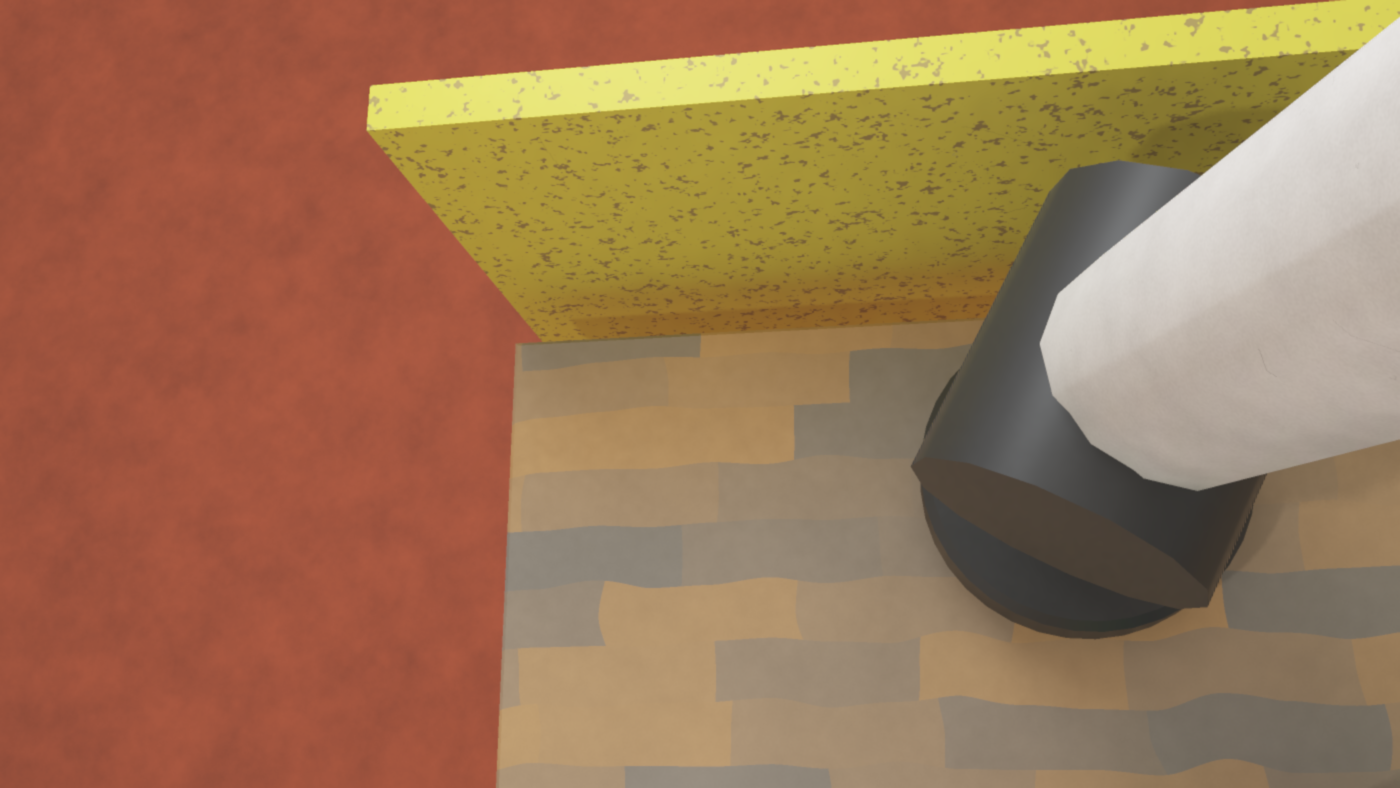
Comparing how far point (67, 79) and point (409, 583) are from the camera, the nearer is point (409, 583).
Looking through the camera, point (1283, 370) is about 288 mm away.
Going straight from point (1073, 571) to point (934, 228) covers 189 mm.
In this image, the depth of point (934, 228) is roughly 607 mm.
